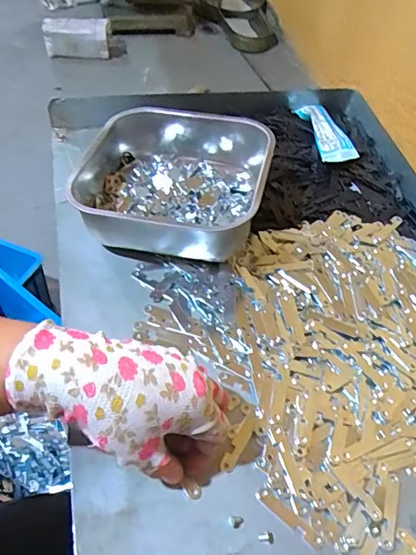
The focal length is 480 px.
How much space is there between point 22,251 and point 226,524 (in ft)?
3.631

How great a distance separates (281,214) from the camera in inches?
20.31

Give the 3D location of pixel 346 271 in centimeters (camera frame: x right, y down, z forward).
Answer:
(13.6, -0.6, 46.9)

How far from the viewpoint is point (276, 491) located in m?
0.339

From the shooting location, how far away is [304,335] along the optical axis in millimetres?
419

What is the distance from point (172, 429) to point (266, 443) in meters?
0.096

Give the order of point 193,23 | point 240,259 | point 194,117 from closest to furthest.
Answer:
1. point 240,259
2. point 194,117
3. point 193,23

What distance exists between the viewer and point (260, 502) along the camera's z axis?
334mm

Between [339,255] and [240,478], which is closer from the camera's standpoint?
[240,478]

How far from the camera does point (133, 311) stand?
439 millimetres

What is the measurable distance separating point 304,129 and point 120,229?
11.92 inches

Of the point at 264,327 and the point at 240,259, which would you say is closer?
the point at 264,327

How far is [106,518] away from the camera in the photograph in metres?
0.323

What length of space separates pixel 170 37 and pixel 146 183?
220.1 centimetres

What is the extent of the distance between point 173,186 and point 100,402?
29.4cm

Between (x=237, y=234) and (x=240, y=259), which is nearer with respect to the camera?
(x=237, y=234)

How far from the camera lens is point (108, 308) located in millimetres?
448

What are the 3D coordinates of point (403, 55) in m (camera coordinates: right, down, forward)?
(0.673, -0.758, 1.650)

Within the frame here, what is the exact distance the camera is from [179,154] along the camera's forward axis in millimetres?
560

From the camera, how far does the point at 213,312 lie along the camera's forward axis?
0.435m

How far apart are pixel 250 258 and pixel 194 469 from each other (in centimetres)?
21.3

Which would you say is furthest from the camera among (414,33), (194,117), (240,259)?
(414,33)

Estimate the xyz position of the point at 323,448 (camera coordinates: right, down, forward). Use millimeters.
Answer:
(88, 130, 359)
